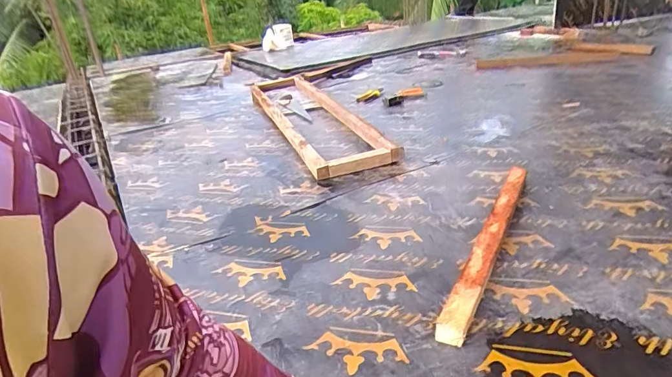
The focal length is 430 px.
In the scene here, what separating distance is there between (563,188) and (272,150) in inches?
37.85

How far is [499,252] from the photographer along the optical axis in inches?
35.17

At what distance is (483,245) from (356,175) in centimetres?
52.4

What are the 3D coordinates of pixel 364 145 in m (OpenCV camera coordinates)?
(0.101, -0.151, 1.518)

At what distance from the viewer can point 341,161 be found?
4.436 ft

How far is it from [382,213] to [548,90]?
1.350 m

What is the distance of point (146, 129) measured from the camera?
2129mm

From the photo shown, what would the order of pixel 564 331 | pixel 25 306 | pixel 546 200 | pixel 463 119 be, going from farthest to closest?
pixel 463 119 → pixel 546 200 → pixel 564 331 → pixel 25 306

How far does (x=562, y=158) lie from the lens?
1.287 metres

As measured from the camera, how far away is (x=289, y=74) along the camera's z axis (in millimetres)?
2602

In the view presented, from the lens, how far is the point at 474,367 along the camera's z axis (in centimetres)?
66.1

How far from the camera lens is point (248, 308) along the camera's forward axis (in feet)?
2.748

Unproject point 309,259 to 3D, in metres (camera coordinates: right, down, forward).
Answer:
(-0.059, 0.160, 0.975)

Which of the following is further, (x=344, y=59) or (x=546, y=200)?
(x=344, y=59)

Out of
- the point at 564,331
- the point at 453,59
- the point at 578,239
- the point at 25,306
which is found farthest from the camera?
the point at 453,59

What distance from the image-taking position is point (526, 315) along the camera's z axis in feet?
2.463

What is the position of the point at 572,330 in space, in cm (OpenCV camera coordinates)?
(38.8, 23.3, 70.8)

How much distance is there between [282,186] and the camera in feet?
4.281

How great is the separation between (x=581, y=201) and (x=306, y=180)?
749mm

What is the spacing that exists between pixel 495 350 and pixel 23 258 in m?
0.698

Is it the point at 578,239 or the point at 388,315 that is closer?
the point at 388,315

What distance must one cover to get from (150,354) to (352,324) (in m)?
0.581

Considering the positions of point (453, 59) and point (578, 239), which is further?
point (453, 59)
